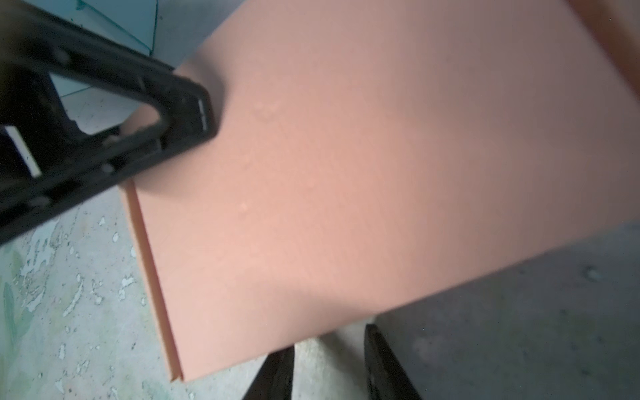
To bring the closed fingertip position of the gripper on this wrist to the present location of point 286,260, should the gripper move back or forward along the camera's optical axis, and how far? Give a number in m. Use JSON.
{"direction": "back", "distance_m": 0.024}

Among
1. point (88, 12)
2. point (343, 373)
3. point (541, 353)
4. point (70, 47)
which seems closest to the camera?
point (70, 47)

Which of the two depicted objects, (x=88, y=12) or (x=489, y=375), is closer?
(x=489, y=375)

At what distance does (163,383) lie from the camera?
142mm

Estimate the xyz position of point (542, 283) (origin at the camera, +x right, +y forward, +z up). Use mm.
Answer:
(76, 78, -24)

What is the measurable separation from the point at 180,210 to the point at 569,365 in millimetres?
146

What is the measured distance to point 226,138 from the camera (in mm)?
80

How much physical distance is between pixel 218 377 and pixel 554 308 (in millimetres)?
158

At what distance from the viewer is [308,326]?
0.066 meters

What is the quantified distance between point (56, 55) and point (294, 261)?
0.248 ft

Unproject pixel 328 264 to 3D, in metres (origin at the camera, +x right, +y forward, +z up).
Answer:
(0.001, 0.066, -0.015)

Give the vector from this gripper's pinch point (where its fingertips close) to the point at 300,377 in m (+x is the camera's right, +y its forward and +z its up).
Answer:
(-0.011, 0.014, -0.025)

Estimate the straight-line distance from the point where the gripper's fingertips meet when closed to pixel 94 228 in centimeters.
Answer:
21.2

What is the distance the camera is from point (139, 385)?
151 mm

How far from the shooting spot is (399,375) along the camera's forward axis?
68mm

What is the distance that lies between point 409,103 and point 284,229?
50 mm

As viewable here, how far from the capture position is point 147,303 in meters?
0.154

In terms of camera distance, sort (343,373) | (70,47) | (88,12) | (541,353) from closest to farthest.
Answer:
(70,47) < (541,353) < (343,373) < (88,12)

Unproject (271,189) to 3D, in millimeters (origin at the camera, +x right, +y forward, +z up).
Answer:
(-18, 74, 6)

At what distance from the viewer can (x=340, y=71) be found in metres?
0.068

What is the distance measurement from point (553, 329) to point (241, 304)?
106 millimetres

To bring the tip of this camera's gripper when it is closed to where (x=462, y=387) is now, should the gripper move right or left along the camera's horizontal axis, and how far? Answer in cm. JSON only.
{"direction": "right", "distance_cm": 5.2}

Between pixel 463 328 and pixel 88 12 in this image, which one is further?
pixel 88 12

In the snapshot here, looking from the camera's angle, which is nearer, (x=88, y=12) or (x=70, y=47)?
(x=70, y=47)

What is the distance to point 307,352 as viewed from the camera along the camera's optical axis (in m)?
0.108

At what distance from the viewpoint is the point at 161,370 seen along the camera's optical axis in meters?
0.144

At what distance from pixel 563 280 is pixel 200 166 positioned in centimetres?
13.3
